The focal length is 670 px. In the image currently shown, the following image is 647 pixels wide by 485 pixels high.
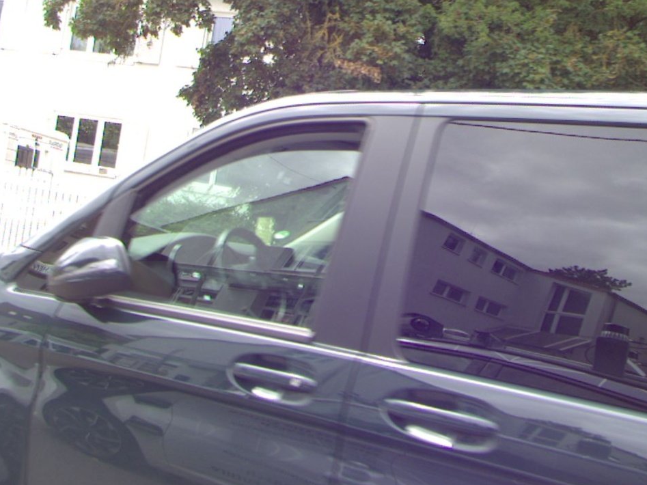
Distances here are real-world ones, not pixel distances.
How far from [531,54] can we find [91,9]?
4614 mm

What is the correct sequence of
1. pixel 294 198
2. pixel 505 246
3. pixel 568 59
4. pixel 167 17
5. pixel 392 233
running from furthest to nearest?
pixel 167 17
pixel 568 59
pixel 294 198
pixel 392 233
pixel 505 246

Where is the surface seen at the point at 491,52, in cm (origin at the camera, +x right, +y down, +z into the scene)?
(148, -162, 586)

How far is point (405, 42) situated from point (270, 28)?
121 cm

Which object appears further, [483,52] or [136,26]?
[136,26]

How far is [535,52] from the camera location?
5.70m

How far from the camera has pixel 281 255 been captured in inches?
143

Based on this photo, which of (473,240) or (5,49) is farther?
(5,49)

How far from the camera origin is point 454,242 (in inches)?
61.2

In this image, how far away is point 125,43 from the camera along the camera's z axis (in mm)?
8005

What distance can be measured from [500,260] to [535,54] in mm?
4598

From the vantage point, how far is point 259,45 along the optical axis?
6.10 metres

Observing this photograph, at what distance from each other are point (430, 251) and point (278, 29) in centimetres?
471

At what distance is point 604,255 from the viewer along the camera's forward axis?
4.68 ft

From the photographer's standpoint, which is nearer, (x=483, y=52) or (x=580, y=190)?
(x=580, y=190)

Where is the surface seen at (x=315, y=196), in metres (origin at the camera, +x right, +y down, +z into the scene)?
(-0.04, -0.23, 3.40)

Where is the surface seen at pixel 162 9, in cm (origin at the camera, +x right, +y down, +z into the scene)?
(-162, -227, 666)

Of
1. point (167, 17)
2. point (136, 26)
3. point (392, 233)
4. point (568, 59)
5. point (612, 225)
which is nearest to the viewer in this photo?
point (612, 225)

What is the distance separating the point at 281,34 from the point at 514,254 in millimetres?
4918

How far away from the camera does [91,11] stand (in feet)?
23.4

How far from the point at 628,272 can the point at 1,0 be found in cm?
2083

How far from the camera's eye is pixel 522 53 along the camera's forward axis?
5.68 m

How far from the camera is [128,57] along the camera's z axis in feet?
25.8
